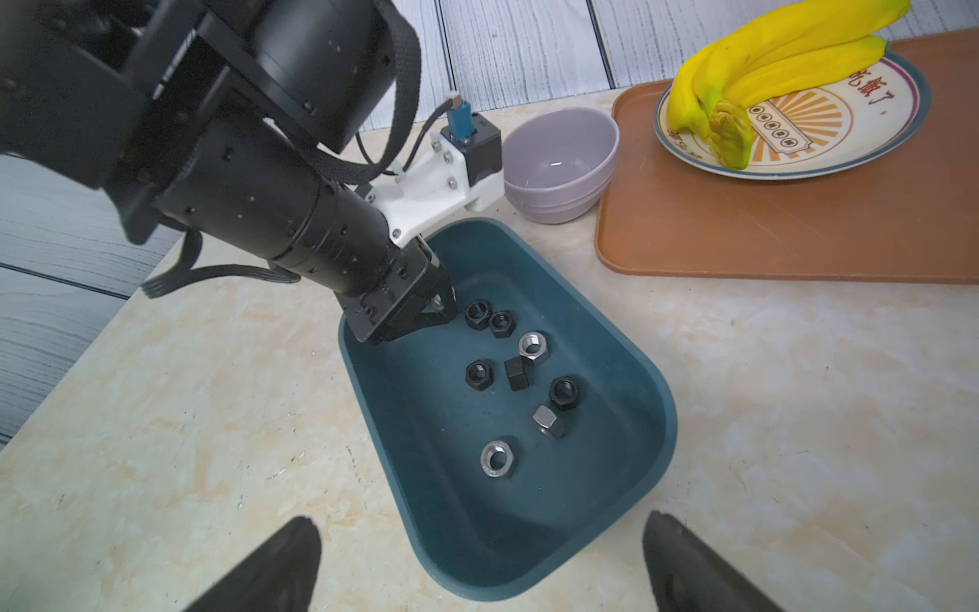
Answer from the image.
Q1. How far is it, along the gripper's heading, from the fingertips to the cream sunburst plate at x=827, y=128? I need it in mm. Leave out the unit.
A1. 273

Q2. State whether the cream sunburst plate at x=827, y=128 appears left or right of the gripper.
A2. right

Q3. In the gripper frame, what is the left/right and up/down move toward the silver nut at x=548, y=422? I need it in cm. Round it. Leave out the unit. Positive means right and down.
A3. [+4, +8]

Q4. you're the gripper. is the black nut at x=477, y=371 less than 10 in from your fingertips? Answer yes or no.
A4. Yes.

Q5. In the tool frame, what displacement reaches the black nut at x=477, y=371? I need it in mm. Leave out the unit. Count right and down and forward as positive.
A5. [-6, +73, +181]

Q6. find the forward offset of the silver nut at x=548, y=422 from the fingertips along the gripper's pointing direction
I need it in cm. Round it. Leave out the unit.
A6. 13

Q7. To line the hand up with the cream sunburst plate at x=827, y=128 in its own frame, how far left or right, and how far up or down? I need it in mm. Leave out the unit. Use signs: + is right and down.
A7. [+293, -98]

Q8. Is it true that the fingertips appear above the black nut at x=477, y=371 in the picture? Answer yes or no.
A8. No.

